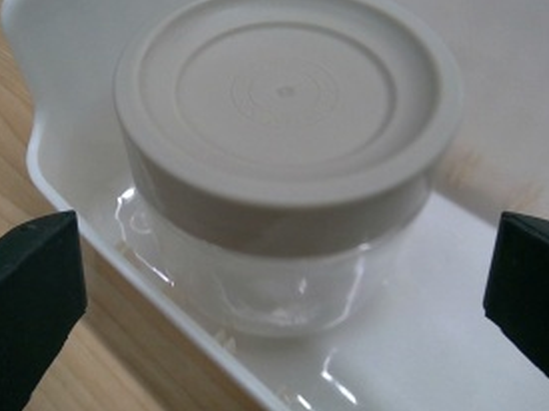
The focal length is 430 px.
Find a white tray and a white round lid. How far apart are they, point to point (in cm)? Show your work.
White tray: pixel (414, 376), depth ~ 14.4 cm
White round lid: pixel (288, 88), depth ~ 10.4 cm
Offset in the image plane ~ 9.7 cm
Depth offset = 14.4 - 10.4 = 4.0 cm
Straight-line distance = sqrt(offset in the image plane**2 + depth offset**2) = sqrt(9.7**2 + 4.0**2) = 10.5 cm
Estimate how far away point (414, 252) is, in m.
0.170
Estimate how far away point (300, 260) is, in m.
0.090
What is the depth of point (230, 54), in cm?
11.0
